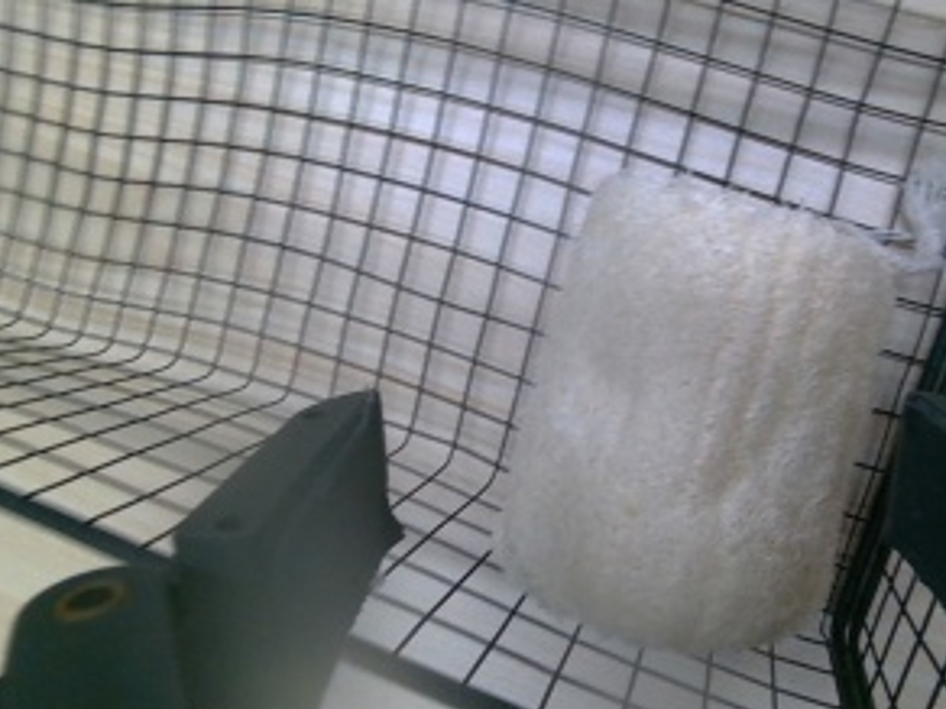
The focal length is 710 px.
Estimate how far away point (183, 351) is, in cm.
21.5
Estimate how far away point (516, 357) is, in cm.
18.7
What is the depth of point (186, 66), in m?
0.206
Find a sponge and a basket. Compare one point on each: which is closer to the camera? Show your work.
Sponge: pixel (694, 406), depth ≈ 11.5 cm
Basket: pixel (241, 202), depth ≈ 20.5 cm
Depths: 11.5 < 20.5
Closer to the camera: sponge
